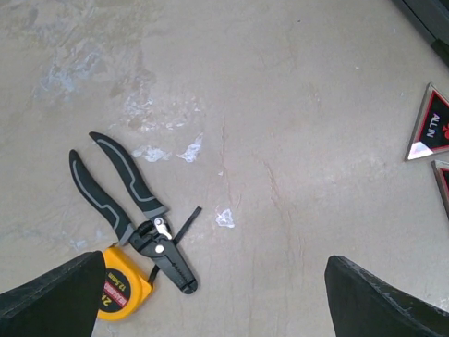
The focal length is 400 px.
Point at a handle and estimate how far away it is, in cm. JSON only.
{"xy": [143, 197], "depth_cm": 36.7}
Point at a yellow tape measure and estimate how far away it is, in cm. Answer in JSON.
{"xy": [127, 286], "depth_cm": 35.7}
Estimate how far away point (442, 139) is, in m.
0.338
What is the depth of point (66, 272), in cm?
11.6
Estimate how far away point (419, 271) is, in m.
0.344
